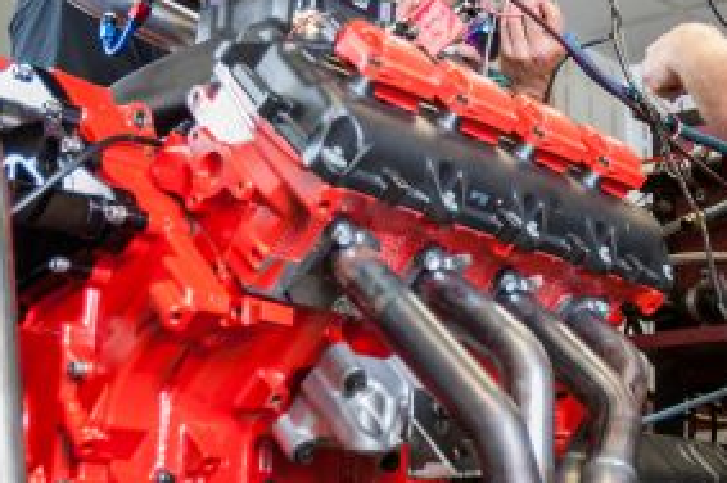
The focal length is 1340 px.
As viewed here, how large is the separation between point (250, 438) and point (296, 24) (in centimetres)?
49

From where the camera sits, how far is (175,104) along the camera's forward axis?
62.6 inches

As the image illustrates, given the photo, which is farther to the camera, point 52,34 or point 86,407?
point 52,34

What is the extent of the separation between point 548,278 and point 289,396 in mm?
445

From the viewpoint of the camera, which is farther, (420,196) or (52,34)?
(52,34)

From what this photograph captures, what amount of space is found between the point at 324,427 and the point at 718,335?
162cm

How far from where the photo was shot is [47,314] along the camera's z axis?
148 centimetres

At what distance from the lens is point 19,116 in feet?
4.58

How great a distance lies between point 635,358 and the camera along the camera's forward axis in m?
1.74

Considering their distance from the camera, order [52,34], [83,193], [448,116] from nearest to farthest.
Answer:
[83,193], [448,116], [52,34]

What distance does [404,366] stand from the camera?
159 centimetres

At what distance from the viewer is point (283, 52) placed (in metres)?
1.49

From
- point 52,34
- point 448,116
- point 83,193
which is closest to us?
point 83,193

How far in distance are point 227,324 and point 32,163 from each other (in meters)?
0.26

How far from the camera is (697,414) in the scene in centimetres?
338

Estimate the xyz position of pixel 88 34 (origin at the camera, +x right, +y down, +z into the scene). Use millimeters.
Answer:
(-445, -338, 2213)

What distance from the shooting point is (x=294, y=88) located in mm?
1466

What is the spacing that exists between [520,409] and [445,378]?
112 mm

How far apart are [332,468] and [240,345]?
0.71 ft

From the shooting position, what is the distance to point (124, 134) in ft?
4.71

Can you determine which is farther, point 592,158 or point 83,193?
point 592,158

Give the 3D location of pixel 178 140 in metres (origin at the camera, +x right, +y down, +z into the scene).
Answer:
(-0.20, -0.11, 1.51)

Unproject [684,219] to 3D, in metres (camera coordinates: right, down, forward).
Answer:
(0.75, -0.05, 3.10)
